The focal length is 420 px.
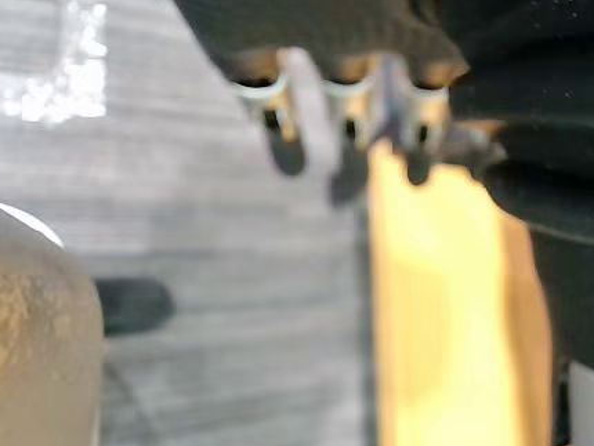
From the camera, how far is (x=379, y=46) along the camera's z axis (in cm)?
10.0

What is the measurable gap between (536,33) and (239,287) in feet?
1.87

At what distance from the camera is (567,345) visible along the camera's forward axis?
64 millimetres

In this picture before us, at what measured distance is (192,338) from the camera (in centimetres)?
57.7

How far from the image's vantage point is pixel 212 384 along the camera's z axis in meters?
0.57

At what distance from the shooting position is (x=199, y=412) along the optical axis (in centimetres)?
55.6

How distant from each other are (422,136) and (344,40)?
0.07 meters

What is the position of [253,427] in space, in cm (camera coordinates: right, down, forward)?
(-5.8, 27.8, 55.9)

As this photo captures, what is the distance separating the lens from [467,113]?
71mm

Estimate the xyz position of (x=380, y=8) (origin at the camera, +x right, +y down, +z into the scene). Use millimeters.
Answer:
(16, -40, 80)

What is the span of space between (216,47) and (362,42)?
35 mm

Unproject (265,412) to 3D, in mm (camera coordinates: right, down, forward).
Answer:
(-41, 260, 565)

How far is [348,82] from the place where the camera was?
142 mm

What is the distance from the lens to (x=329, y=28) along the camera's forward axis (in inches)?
3.66

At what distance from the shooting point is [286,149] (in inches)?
7.00
